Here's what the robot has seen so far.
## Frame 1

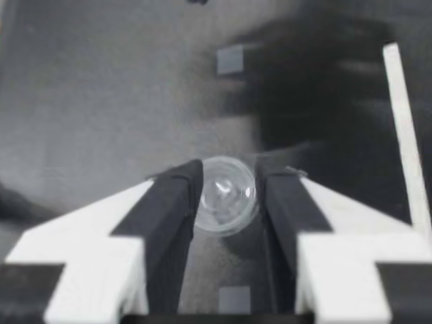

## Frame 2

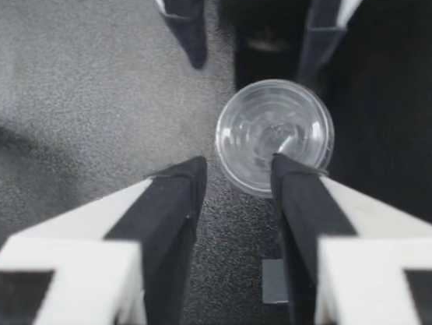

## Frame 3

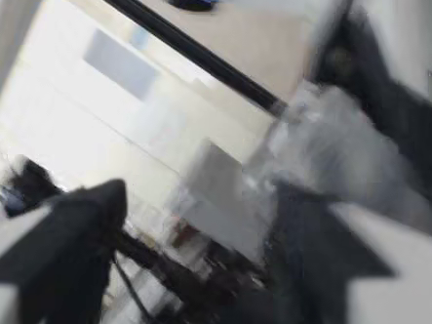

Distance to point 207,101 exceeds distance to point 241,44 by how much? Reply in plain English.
Approximately 1702 mm.
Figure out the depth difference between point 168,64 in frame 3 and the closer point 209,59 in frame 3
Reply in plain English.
It's 1704 mm deeper.
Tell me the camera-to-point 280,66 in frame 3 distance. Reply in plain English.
It's roughly 888 mm from the lens.
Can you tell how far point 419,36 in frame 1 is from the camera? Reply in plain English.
Close to 295 mm.
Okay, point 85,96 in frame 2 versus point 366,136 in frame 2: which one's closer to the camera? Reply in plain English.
I'd say point 366,136 in frame 2.
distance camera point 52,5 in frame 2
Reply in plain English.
That's 269 mm.
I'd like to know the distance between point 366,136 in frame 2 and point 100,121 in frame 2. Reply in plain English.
Around 128 mm, point to point.
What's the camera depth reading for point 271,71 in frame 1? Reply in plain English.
Looks like 317 mm.
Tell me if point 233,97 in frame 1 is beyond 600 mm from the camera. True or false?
False.
